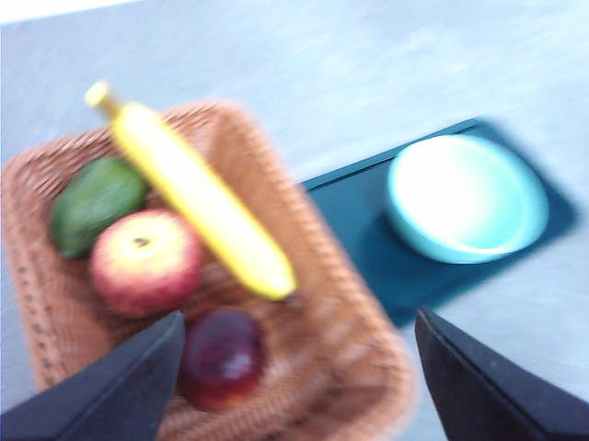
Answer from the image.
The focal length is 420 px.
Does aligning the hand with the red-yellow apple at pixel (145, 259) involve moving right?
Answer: no
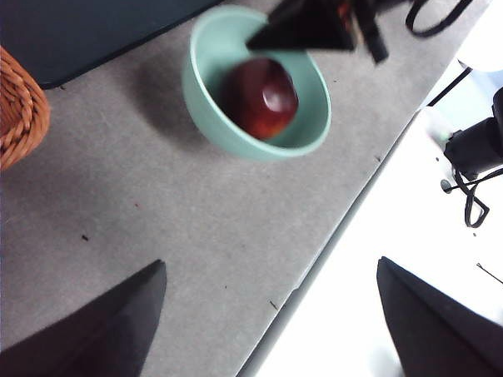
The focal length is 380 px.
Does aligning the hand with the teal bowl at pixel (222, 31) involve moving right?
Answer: no
